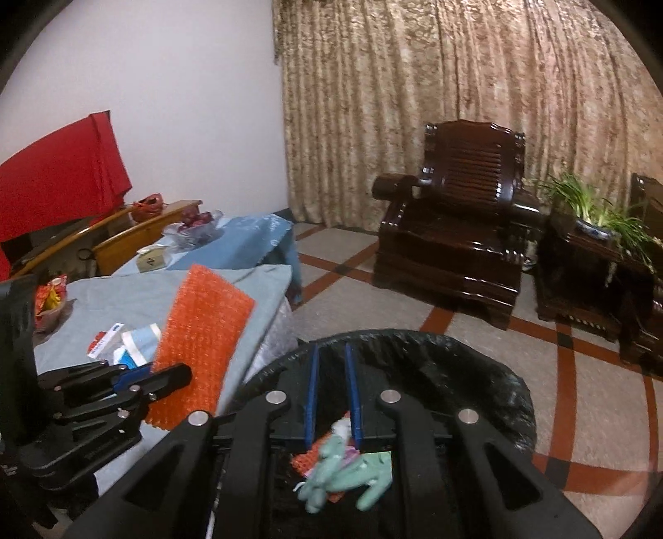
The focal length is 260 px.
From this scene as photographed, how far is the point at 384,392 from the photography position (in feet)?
0.262

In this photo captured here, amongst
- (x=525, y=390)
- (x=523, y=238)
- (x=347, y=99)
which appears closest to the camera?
(x=525, y=390)

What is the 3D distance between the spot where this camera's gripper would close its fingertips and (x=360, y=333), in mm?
240

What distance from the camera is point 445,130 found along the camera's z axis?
4.498ft

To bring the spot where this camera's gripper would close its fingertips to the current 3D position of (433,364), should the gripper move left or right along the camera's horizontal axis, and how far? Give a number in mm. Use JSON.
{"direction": "right", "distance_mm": 140}

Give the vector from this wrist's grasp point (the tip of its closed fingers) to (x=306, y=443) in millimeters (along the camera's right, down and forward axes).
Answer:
(-9, 11, -64)

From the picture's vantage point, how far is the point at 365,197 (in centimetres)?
218.5

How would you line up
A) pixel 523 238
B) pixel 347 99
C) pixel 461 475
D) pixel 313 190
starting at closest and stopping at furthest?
1. pixel 461 475
2. pixel 523 238
3. pixel 347 99
4. pixel 313 190

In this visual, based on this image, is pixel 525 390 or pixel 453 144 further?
pixel 453 144

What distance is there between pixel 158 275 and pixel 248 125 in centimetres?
201.4

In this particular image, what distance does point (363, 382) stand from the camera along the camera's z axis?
0.089 m

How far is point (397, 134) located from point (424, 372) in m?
1.986

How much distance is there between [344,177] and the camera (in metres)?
2.210

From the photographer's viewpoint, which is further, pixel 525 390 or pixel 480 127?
pixel 480 127

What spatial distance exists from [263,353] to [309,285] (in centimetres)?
115.8

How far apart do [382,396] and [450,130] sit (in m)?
1.824

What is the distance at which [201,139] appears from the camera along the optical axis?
1687 mm

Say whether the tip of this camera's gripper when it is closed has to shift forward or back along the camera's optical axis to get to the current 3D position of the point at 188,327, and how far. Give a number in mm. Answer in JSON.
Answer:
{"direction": "forward", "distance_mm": 31}

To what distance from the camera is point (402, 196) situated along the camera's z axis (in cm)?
122.7

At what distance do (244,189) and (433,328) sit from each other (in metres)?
2.029

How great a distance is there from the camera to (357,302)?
52.89 inches

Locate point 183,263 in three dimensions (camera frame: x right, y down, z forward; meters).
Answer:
(-0.491, -0.066, 0.743)

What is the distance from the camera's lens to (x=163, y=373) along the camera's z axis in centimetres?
13.4

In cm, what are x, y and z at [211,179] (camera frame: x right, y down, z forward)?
(-104.1, -89.6, 190.2)

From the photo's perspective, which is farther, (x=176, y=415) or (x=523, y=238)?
(x=523, y=238)

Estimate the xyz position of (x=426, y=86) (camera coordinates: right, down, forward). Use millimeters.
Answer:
(691, -1433, 1353)

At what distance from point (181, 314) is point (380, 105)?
2195mm
